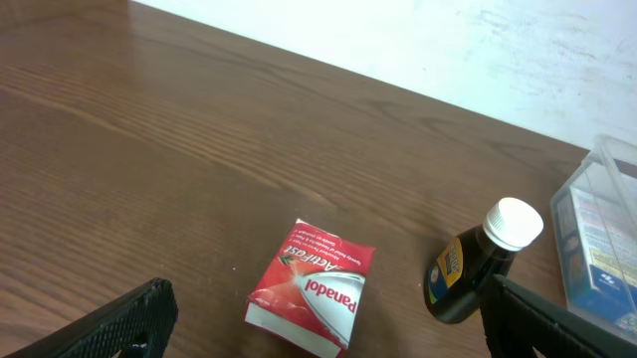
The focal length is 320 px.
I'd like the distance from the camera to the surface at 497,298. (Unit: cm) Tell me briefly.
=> Maybe 8.7 centimeters.
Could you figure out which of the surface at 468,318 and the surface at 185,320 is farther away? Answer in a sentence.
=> The farther one is the surface at 468,318.
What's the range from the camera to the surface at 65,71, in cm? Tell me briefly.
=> Close to 41.0 centimeters.
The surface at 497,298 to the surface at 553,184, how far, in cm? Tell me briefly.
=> Estimated: 47.0 centimeters.
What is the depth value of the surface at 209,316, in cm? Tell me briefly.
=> 22.8 centimeters or so.
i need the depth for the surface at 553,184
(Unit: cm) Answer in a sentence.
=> The surface at 553,184 sits about 45.9 centimeters away.
